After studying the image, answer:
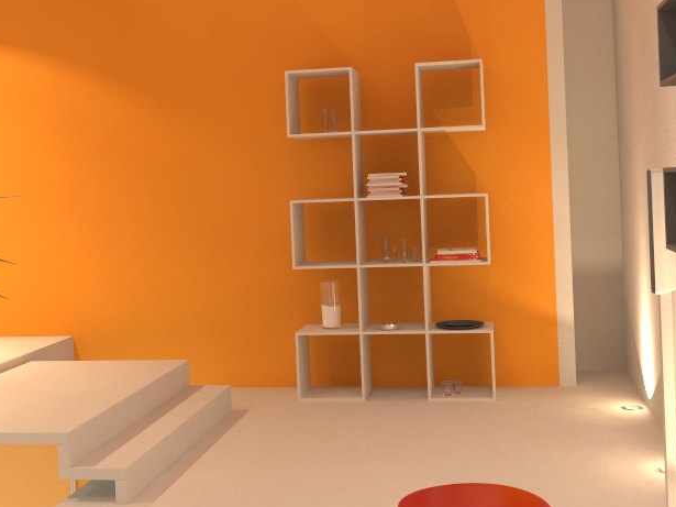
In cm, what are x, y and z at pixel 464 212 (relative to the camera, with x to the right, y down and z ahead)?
(79, -26, 612)

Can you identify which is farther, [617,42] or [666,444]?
[617,42]

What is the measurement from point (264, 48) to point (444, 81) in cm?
119

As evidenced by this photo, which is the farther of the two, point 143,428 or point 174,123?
point 174,123

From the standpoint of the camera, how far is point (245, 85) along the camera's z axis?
20.6 feet

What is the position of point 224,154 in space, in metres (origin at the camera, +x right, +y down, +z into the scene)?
(-0.74, -0.65, 6.34)

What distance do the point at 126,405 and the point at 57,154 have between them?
235 cm

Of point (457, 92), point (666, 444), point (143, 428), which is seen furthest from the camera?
point (457, 92)

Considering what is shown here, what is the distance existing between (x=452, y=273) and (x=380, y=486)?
2150 millimetres

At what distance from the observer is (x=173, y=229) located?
21.1 ft

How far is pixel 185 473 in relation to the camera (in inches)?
180

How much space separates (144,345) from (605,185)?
323cm

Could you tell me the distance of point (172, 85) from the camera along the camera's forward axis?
6.36 meters

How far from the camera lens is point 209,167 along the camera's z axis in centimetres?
636

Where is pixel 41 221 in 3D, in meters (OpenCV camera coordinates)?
(-2.01, -0.22, 6.57)

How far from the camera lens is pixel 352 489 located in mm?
4241

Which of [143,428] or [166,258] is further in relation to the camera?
[166,258]

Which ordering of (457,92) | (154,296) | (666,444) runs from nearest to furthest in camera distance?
1. (666,444)
2. (457,92)
3. (154,296)

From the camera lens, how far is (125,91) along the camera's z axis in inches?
252

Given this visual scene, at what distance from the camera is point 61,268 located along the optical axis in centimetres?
658

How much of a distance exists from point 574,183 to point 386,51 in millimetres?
1548

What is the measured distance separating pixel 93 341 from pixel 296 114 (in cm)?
207

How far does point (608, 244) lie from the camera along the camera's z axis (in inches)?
255
